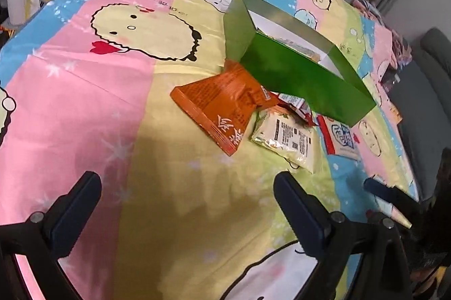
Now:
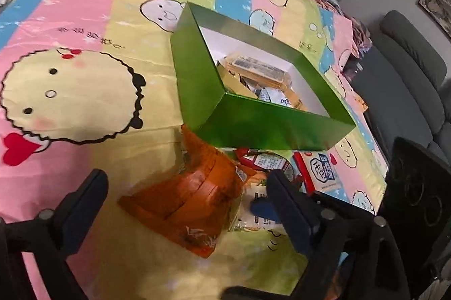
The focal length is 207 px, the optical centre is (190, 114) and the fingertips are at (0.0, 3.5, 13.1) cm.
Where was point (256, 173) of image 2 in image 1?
[279, 105]
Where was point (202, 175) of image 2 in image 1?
[234, 75]
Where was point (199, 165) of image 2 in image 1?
[232, 71]
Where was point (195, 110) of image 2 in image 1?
[236, 55]
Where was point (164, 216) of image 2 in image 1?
[202, 107]
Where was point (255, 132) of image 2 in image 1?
[282, 79]
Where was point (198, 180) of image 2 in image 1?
[230, 77]
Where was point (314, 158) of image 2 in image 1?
[336, 125]
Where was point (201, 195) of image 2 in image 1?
[232, 89]
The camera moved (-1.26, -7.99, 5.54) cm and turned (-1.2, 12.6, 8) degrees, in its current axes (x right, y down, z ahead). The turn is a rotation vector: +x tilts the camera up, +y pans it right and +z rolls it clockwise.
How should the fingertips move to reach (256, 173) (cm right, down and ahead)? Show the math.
In image 1: (279, 105)
Lens distortion: small
Without the rotation = (279, 105) rotated by (1.2, -12.6, -8) degrees = (227, 93)
Disparity in y = 93 - 173 = -80 px
Pixels from centre = 93 - 114 = -21 px
Depth = (focal length × move down - pixels from centre × move ahead) / disparity = (207 × (-7.99) - (-21) × 5.54) / (-80) = (-1653.93 - (-116.34)) / (-80) = -1537.59 / (-80) = 19.2 cm
Right of the camera ≈ 6.6 cm
Down from the camera ≈ 5.8 cm
From the fingertips = (right, down, depth) - fingertips = (6.6, 5.8, 19.2) - (0.0, 3.5, 13.1) = (6.6, 2.3, 6.1) cm
Would the fingertips close on that exact spot? no
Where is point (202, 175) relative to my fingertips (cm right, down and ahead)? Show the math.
In image 1: (234, 75)
Lens distortion: small
Without the rotation = (234, 75) rotated by (1.2, -12.6, -8) degrees = (182, 69)
Disparity in y = 69 - 175 = -106 px
Pixels from centre = 69 - 114 = -45 px
Depth = (focal length × move down - pixels from centre × move ahead) / disparity = (207 × (-7.99) - (-45) × 5.54) / (-106) = (-1653.93 - (-249.3)) / (-106) = -1404.63 / (-106) = 13.3 cm
Right of the camera = (x - centre x) × depth / focal length = (202 - 190) × 13.3 / 207 = 0.8 cm
Down from the camera = (y - centre y) × depth / focal length = (175 - 114) × 13.3 / 207 = 3.9 cm
From the fingertips = (right, down, depth) - fingertips = (0.8, 3.9, 13.3) - (0.0, 3.5, 13.1) = (0.8, 0.4, 0.2) cm
Would the fingertips close on that exact spot? yes
